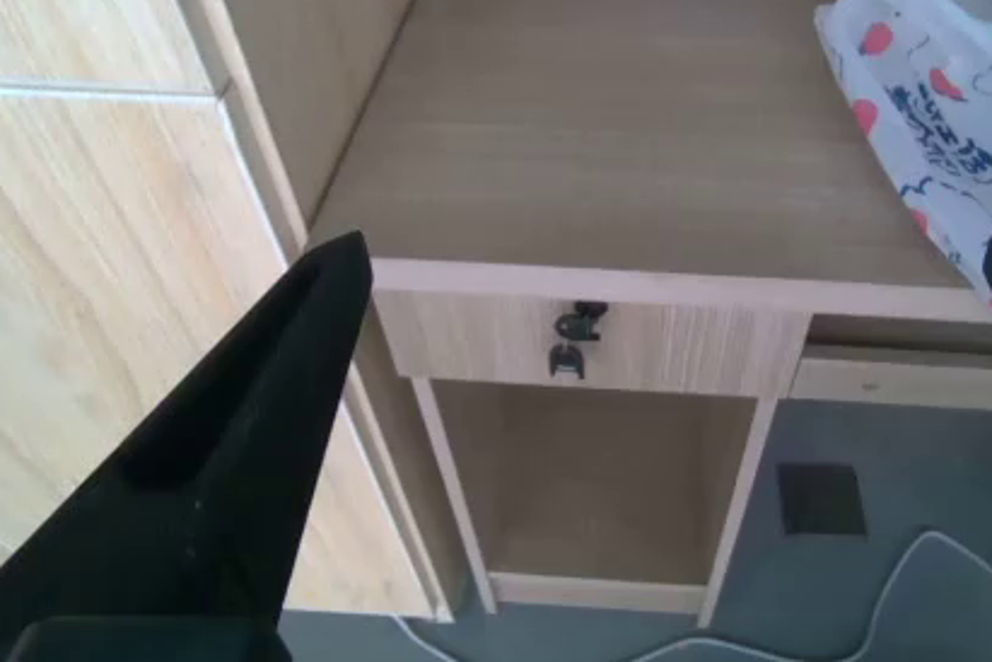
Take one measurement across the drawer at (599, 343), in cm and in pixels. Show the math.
Real size: about 29.2 cm
Edges: (387, 333), (797, 354)
Size in pixels = sqrt((797 - 387)^2 + (354 - 333)^2) = 411 px
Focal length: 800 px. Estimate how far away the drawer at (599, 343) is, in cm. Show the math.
Depth = focal length * real size / size in pixels = 800 * 29.2 / 411 = 56.8 cm
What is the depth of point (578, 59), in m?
0.637
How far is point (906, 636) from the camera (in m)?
1.062
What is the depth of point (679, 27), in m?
0.672
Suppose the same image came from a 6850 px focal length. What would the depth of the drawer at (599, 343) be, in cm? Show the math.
Depth = focal length * real size / size in pixels = 6850 * 29.2 / 411 = 486.7 cm
